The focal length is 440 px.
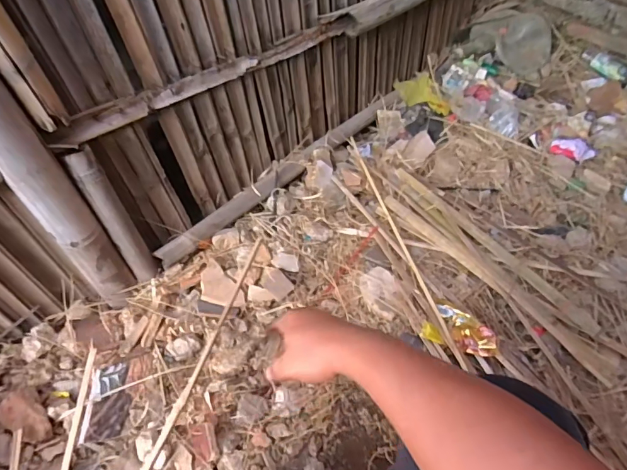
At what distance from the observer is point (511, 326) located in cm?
87.8

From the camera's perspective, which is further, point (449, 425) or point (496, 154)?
point (496, 154)

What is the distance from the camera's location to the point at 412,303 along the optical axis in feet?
2.935

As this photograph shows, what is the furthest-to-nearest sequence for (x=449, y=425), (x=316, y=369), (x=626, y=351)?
(x=626, y=351) → (x=316, y=369) → (x=449, y=425)

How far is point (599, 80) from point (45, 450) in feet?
5.485

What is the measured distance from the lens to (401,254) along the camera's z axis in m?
0.973

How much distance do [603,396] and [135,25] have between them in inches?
40.56

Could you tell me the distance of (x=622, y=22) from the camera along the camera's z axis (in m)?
1.304

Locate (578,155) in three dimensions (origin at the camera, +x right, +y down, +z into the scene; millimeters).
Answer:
(683, -206, 1114)

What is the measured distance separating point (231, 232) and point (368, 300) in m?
0.335

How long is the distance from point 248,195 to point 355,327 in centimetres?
65.1

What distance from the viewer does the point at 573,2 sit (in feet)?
4.497

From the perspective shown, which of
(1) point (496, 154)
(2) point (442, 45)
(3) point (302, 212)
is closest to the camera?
(3) point (302, 212)

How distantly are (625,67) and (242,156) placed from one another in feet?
3.964

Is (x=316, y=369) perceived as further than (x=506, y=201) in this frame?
No

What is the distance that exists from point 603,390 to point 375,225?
540 mm

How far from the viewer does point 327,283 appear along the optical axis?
0.948 metres

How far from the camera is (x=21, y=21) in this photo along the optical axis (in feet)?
1.994

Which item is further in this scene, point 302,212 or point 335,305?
point 302,212

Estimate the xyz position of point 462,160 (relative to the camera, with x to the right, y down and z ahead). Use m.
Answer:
(0.400, -0.199, 1.164)

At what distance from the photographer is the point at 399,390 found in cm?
37.6

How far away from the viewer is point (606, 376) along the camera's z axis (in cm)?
80.5

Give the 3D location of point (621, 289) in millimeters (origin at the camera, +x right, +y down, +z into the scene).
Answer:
(635, 112, 891)
